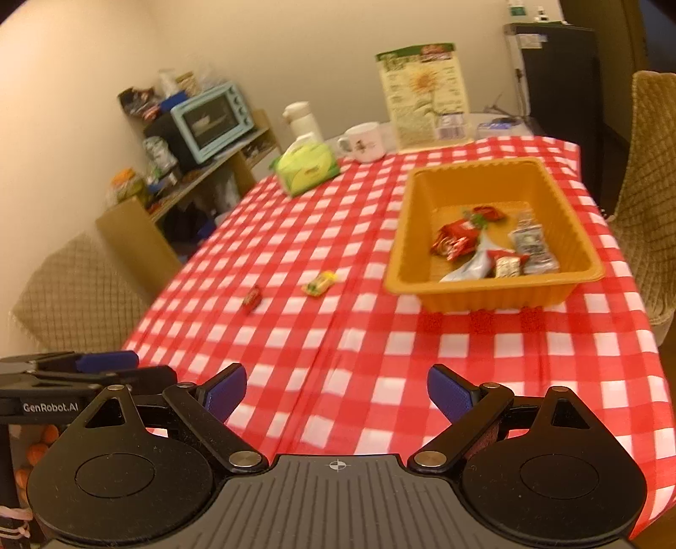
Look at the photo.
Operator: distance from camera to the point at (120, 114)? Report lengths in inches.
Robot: 42.2 inches
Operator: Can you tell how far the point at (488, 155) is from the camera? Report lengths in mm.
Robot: 567 millimeters
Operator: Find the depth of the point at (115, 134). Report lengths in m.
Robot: 1.067 meters
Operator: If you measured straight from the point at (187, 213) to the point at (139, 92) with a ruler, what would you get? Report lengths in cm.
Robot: 71.8 centimeters
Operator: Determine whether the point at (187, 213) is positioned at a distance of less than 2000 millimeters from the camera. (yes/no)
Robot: Yes
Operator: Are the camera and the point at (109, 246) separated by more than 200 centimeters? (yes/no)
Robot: No
